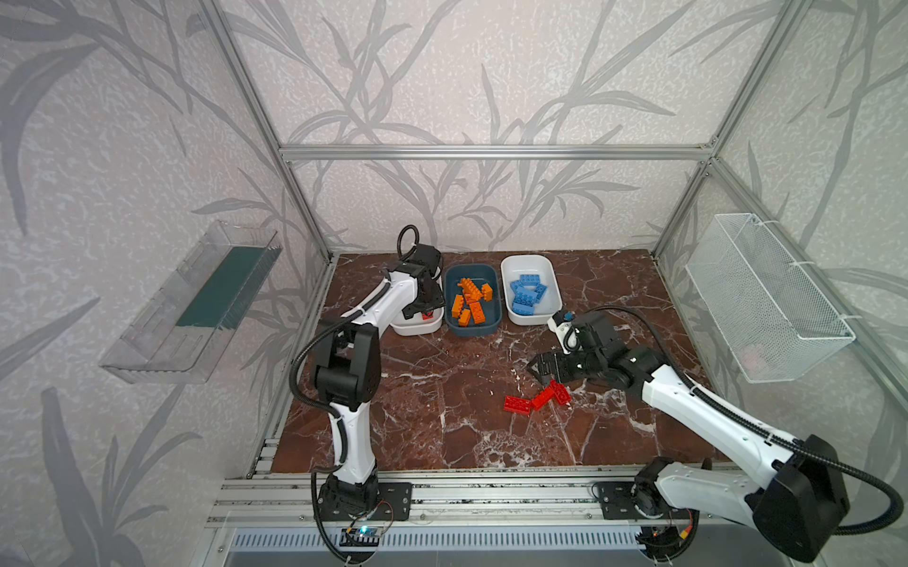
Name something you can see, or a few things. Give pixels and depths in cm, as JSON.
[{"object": "orange lego brick", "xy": [478, 313], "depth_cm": 104.4}, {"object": "blue lego brick", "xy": [516, 286], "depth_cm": 110.9}, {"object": "long orange lego brick", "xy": [469, 288], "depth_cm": 108.4}, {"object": "blue lego brick", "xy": [540, 289], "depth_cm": 109.1}, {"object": "blue lego brick held", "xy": [526, 280], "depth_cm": 113.1}, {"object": "red lego brick tilted", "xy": [539, 401], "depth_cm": 87.4}]
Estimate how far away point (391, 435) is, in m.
0.844
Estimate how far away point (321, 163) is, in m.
1.003
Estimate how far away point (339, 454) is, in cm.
60.8
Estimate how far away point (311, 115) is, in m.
0.896
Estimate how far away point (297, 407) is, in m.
0.889
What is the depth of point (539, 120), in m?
0.920
